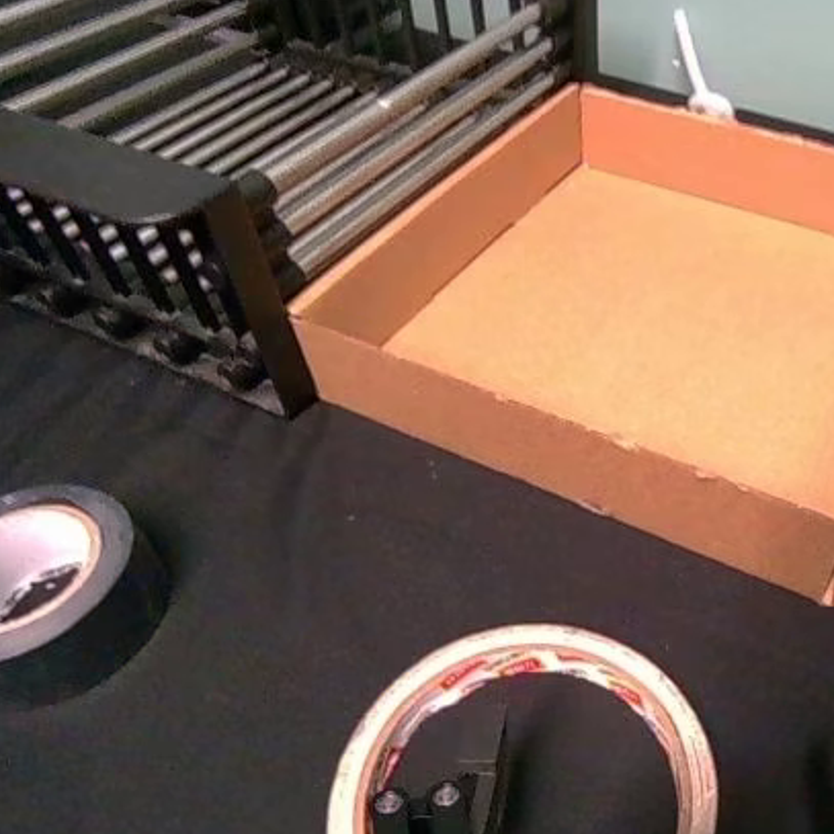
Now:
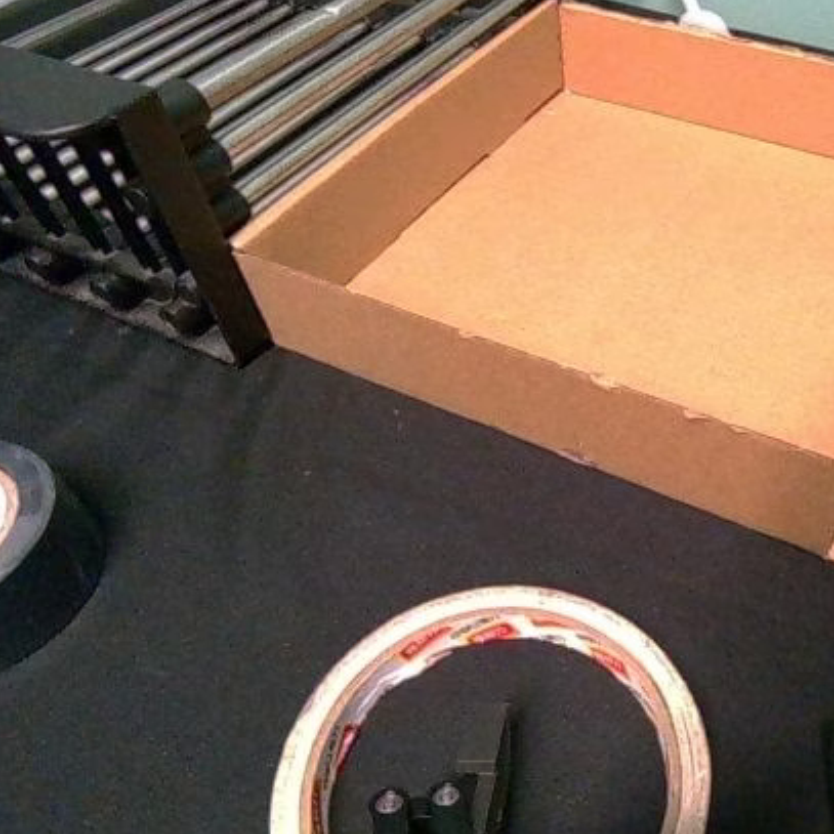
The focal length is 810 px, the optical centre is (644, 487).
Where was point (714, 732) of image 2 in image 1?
[720, 758]
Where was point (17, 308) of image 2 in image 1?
[84, 361]
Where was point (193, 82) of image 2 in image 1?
[262, 170]
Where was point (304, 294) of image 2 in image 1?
[352, 356]
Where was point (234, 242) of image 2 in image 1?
[291, 309]
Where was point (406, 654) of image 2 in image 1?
[446, 685]
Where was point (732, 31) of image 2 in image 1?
[738, 114]
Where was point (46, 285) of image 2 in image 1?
[109, 340]
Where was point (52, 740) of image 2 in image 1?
[126, 757]
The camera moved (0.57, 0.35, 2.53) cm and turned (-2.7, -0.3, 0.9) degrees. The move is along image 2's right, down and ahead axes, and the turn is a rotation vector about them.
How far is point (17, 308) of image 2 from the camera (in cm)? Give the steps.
Match in image 1: (84, 361)
Lens distortion: too large to triangulate
Estimated depth ≈ 28.3 cm
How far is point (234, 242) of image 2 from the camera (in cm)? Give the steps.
Match in image 1: (291, 309)
Lens distortion: small
With the camera's turn undone = (291, 309) rotated by (2.7, 0.3, -0.9) degrees = (289, 275)
Parallax in x = 289 - 234 = 55 px
Pixels from centre = 289 - 644 = -355 px
Depth = (focal length × move right - pixels from centre × move ahead) / parallax = (810 × 0.57 - (-355) × 2.53) / 55 = (461.7 - (-898.15)) / 55 = 1359.85 / 55 = 24.7 cm
